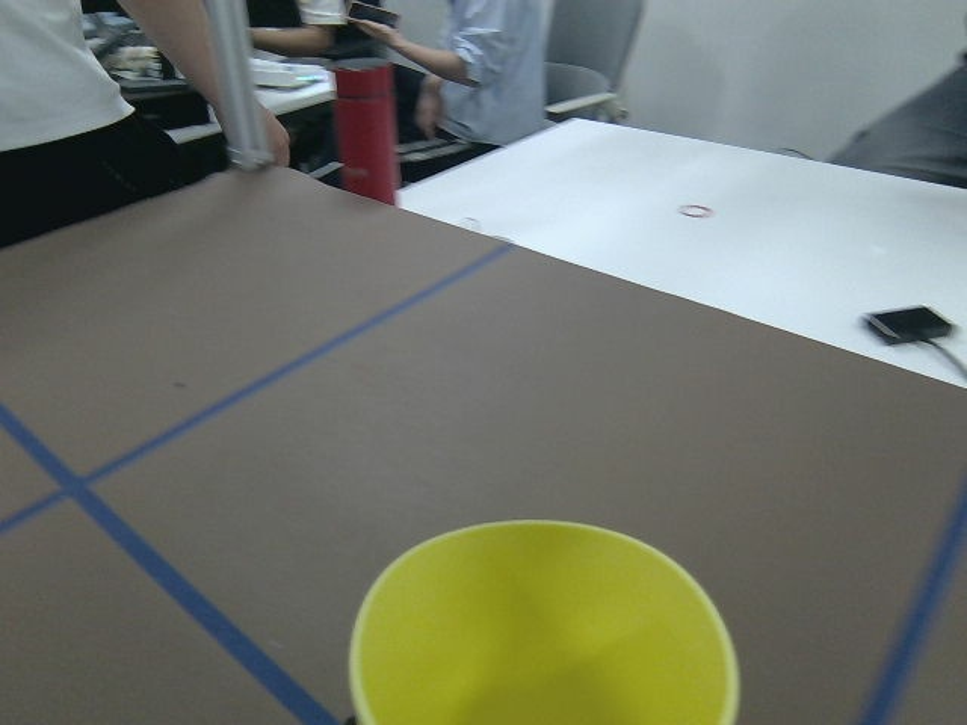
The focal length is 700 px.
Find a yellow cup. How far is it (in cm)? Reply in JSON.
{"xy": [508, 623], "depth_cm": 15.7}
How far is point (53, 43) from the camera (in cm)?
76.9
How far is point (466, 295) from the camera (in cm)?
59.6
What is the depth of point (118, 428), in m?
0.479
